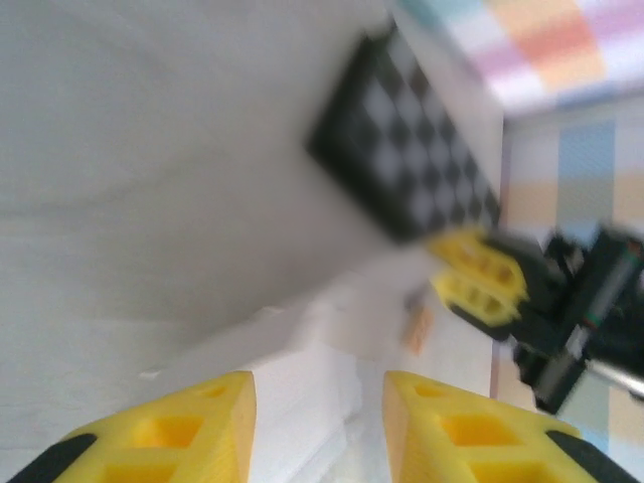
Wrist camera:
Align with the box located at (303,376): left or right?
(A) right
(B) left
B
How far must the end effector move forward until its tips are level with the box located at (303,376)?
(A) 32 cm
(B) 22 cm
B
